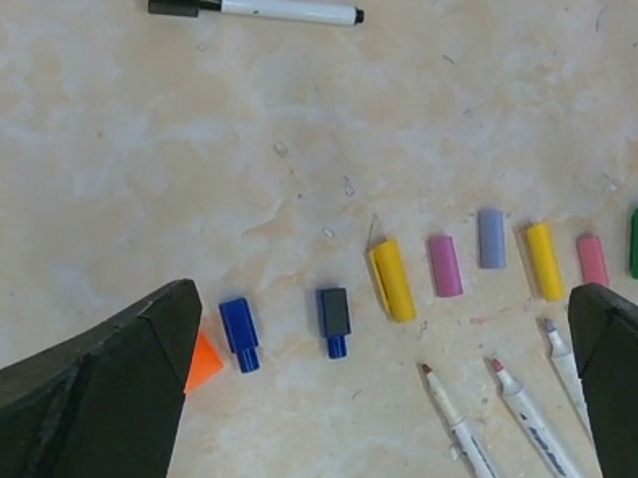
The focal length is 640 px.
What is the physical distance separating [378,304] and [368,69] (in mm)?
122

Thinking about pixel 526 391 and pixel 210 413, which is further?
pixel 526 391

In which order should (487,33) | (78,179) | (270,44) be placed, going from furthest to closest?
(487,33), (270,44), (78,179)

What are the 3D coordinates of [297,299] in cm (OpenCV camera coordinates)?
(-1.0, 2.9, 31.3)

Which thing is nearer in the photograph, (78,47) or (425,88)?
(78,47)

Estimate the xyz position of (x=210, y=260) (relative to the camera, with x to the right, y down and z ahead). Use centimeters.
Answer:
(-5.0, 1.0, 30.6)

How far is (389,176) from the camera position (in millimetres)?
326

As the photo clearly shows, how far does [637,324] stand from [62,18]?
11.22 inches

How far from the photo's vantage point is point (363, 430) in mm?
315

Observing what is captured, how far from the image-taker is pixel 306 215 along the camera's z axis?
1.038ft

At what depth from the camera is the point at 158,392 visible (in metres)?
0.129

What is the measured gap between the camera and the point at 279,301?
1.021 feet

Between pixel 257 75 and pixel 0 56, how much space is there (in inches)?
4.49

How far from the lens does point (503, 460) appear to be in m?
0.328

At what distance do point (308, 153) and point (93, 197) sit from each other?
0.102 meters

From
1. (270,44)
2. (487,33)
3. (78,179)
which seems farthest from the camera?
(487,33)

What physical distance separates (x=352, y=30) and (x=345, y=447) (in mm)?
211

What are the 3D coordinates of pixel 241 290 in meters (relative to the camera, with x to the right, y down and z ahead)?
(-0.036, 0.024, 0.308)

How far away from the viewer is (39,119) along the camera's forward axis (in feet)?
0.974

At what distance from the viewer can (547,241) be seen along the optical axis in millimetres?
328

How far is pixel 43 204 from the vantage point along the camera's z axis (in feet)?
0.967

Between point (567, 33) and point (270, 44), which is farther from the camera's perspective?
point (567, 33)

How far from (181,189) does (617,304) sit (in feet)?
0.741
